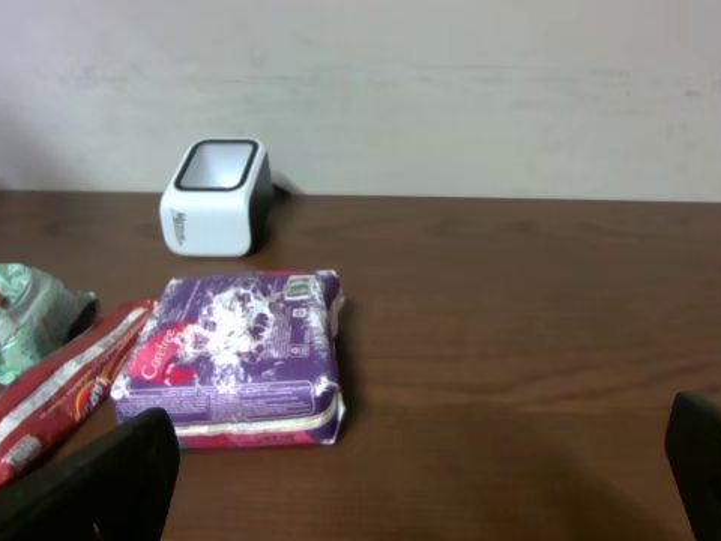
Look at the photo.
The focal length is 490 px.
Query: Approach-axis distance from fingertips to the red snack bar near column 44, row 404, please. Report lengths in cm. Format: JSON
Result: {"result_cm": 15.6}
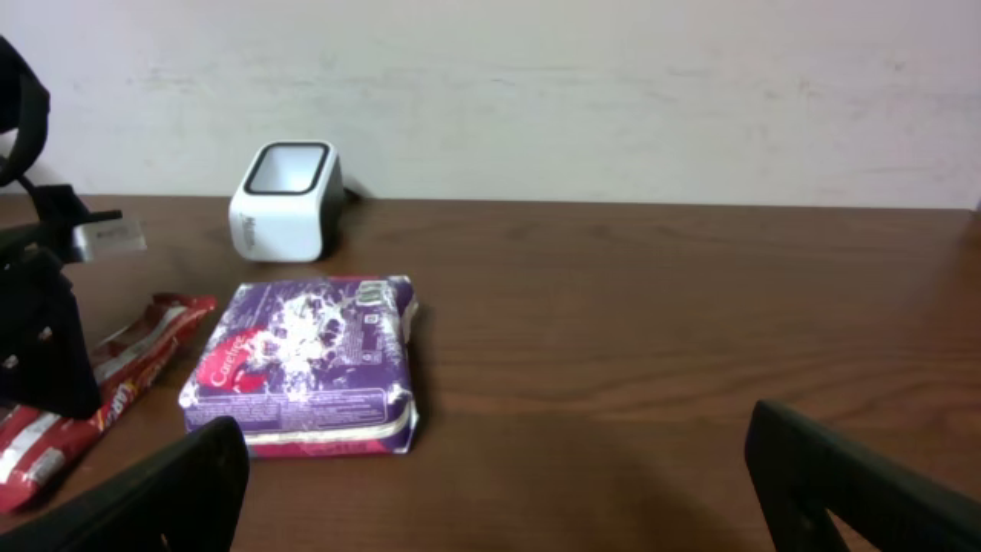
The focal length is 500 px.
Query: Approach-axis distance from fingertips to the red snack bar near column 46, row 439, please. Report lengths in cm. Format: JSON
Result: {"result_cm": 13.6}
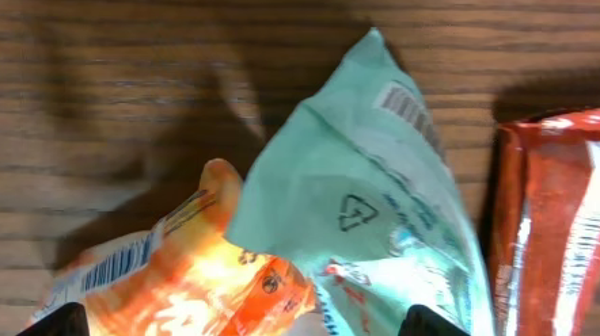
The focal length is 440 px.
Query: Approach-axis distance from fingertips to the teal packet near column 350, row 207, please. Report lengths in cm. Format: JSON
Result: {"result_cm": 0.8}
